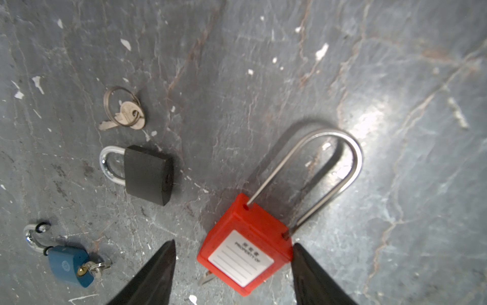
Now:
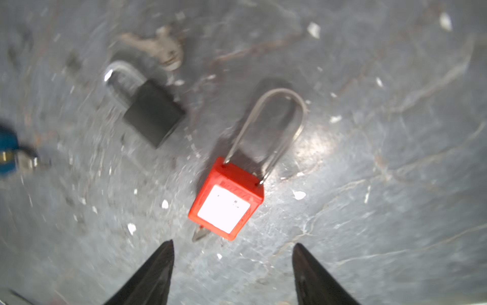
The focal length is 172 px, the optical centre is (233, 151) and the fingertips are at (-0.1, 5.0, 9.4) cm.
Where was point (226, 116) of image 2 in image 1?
[206, 135]
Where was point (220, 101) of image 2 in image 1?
[192, 125]
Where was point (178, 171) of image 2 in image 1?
[199, 218]
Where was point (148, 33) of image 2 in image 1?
[114, 110]
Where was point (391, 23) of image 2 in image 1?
out of view
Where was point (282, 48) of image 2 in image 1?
[211, 34]
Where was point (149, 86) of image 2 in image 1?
[129, 152]
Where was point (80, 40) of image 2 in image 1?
[83, 149]
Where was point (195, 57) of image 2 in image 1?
[153, 102]
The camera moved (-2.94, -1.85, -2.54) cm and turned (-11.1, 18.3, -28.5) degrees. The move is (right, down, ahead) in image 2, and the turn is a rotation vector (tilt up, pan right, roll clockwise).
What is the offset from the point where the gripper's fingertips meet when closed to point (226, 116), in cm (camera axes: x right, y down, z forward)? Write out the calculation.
Same point in image 1: (206, 135)
Lens distortion: small
With the camera's turn undone = (206, 135) rotated by (11.1, -18.3, 28.5) degrees = (166, 70)
Disparity in x = 166 - 226 = -60 px
Pixels from centre = 166 - 233 = -67 px
Depth = (focal length * move right - pixels from centre * move ahead) / disparity = (172 * (-2.94) - (-67) * (-2.54)) / (-60) = (-505.68 - 170.18) / (-60) = -675.86 / (-60) = 11.3 cm
Right of the camera = (x - centre x) * depth / focal length = (226 - 233) * 11.3 / 172 = -0.5 cm
Down from the camera = (y - centre y) * depth / focal length = (116 - 151) * 11.3 / 172 = -2.3 cm
Offset = (right, down, depth) - fingertips = (-0.5, -2.3, 11.3) - (-0.1, 5.0, 9.4) = (-0.4, -7.3, 1.9) cm
If I closed now, would that point be between the fingertips? no
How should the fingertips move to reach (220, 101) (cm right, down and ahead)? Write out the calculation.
Same point in image 1: (192, 125)
Lens distortion: small
With the camera's turn undone = (192, 125) rotated by (11.1, -18.3, 28.5) degrees = (156, 49)
Disparity in x = 156 - 220 = -64 px
Pixels from centre = 156 - 233 = -77 px
Depth = (focal length * move right - pixels from centre * move ahead) / disparity = (172 * (-2.94) - (-77) * (-2.54)) / (-64) = (-505.68 - 195.58) / (-64) = -701.26 / (-64) = 11.0 cm
Right of the camera ≈ -0.8 cm
Down from the camera ≈ -3.0 cm
Offset = (right, down, depth) - fingertips = (-0.8, -3.0, 11.0) - (-0.1, 5.0, 9.4) = (-0.7, -8.0, 1.6) cm
If I closed now, would that point be between the fingertips? no
